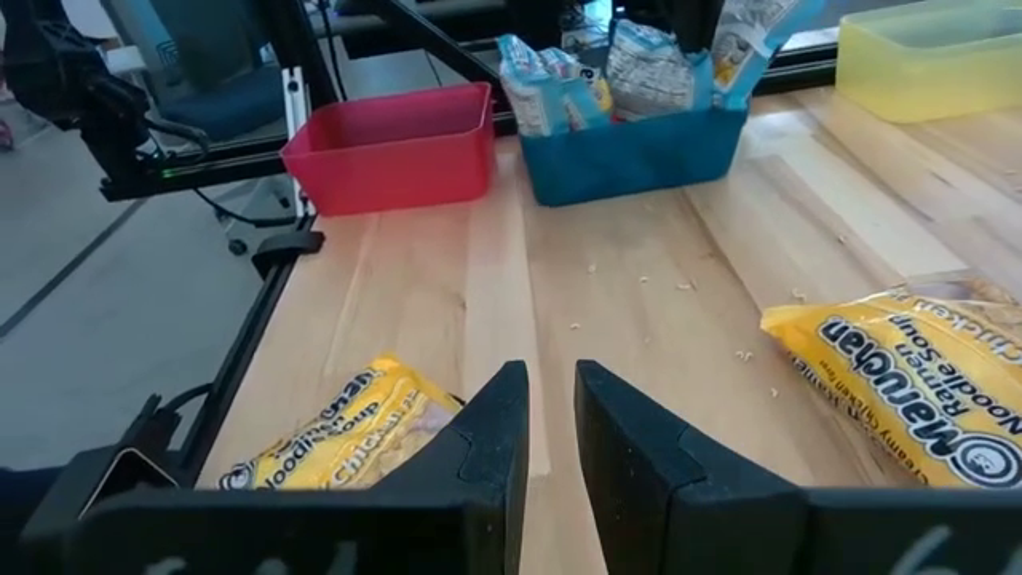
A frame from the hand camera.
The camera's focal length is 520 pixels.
How long is the blue tray at [668, 150] please?
17.5 cm

From this photo, how wide is the blue tray at [668, 150]?
5.8 cm

distance from camera to the blue tray at [668, 150]?
42.9 cm

